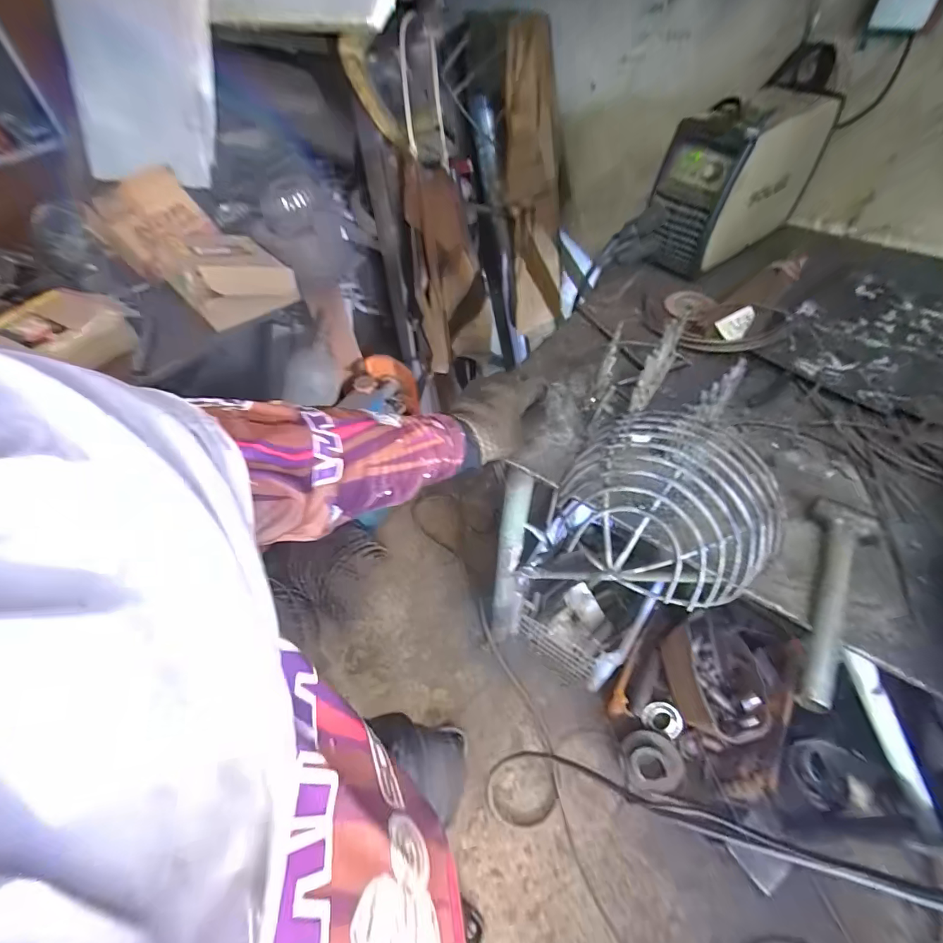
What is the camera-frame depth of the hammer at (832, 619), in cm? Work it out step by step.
Opposite edges: (841, 504), (825, 712)
Actual size across the view ≈ 21.1 cm
Size in pixels = sqrt((841 - 825)^2 + (712 - 504)^2) = 209 px
Focal length ≈ 450 px
Distance = focal length * actual size / size in pixels = 450 * 21.1 / 209 = 45.4 cm
